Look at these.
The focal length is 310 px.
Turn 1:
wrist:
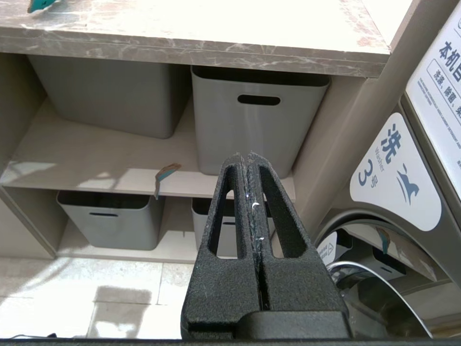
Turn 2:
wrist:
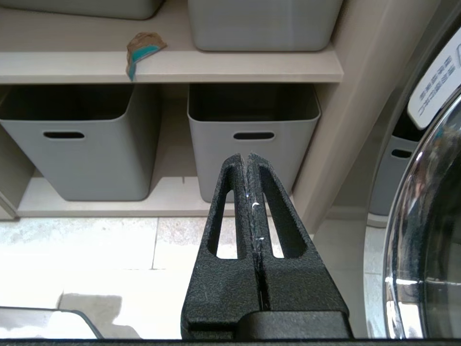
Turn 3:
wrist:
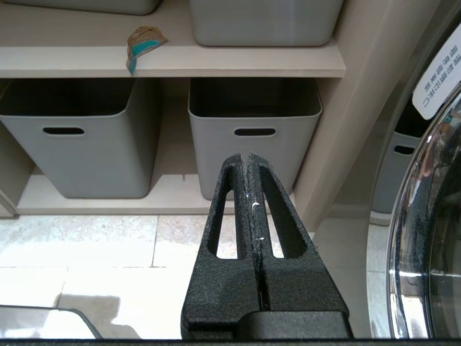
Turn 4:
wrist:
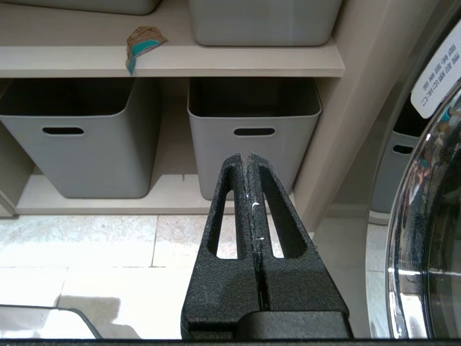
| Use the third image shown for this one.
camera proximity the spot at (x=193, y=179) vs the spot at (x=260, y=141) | spot at (x=260, y=141) |
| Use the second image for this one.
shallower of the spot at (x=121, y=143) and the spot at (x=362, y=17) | spot at (x=362, y=17) |
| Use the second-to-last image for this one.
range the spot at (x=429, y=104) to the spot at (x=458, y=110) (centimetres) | 3 |
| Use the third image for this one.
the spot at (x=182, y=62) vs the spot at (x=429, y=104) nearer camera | spot at (x=429, y=104) |
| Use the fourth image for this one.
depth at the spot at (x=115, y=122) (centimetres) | 59 |
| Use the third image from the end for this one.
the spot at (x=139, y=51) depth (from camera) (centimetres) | 49 |
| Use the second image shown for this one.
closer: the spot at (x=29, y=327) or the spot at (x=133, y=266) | spot at (x=29, y=327) |
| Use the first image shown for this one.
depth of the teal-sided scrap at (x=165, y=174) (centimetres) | 78 |
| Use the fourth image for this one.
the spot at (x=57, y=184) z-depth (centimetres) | 74 |
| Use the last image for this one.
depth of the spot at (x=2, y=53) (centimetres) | 50 |
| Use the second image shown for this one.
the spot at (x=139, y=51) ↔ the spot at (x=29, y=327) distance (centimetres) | 44 |
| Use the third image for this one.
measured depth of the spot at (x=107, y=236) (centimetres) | 79 |
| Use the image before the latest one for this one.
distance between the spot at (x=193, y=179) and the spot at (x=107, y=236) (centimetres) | 27 |
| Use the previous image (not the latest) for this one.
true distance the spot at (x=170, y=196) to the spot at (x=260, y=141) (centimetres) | 32 |
